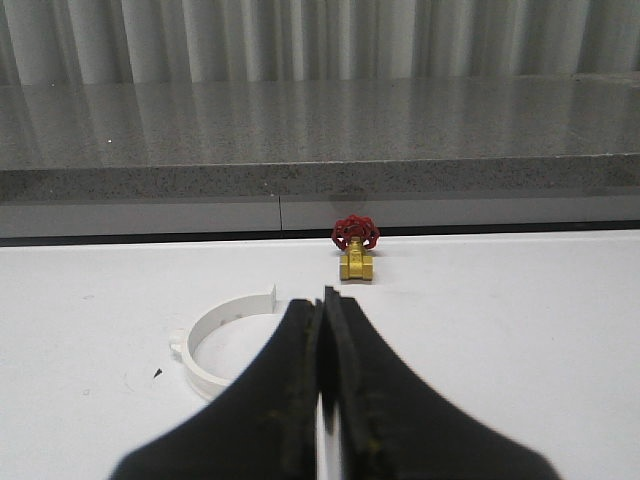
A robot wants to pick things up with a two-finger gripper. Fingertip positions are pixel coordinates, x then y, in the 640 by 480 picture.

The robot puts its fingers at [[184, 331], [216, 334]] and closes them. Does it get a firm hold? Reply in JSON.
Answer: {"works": true}

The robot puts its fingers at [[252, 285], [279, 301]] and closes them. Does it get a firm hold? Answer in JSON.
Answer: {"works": false, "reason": "off_balance"}

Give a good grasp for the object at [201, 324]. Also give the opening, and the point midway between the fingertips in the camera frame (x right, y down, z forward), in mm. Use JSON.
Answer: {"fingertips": [[158, 341], [216, 341]], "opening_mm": 49, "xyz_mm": [-111, 103, 411]}

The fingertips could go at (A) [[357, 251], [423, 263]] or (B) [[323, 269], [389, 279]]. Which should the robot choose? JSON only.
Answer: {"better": "B", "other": "finger_hits_object"}

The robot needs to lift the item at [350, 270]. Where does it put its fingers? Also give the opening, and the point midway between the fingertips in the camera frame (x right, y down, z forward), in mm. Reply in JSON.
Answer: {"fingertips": [[326, 264], [388, 269]], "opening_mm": 65, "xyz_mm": [38, 51, 511]}

